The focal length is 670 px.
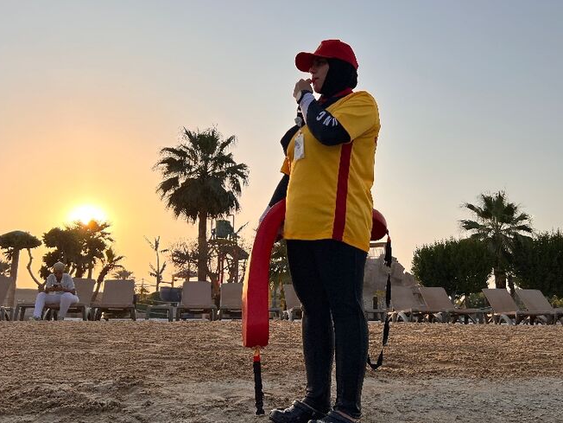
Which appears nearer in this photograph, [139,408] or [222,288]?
[139,408]

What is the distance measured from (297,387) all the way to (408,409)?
0.74 metres

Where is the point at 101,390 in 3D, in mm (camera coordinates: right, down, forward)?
(-908, 902, 3426)

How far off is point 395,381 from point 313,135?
1925 mm

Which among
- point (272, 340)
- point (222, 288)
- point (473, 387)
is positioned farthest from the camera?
point (222, 288)

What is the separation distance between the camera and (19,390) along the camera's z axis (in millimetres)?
3456

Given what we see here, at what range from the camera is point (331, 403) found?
2960 millimetres

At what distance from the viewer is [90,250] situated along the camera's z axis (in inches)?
2146

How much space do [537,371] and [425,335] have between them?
3393mm

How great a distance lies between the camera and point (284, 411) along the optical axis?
2774mm

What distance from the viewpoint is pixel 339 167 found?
2.67 meters

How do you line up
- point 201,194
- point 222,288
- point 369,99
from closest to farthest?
point 369,99 < point 222,288 < point 201,194

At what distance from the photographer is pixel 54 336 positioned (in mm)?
6591

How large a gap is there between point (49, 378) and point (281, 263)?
39.5 meters

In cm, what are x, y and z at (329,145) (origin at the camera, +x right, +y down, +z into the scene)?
(19, -26, 265)

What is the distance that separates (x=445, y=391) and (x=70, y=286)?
11.2m

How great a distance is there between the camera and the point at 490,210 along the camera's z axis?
4051 centimetres

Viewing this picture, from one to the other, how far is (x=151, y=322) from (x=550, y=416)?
26.2ft

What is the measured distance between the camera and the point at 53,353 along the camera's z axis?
17.0 ft

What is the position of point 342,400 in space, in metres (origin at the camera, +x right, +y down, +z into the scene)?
(0.24, 0.73, 2.58)

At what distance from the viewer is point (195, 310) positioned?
1617 centimetres

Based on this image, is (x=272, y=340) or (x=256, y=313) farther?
(x=272, y=340)
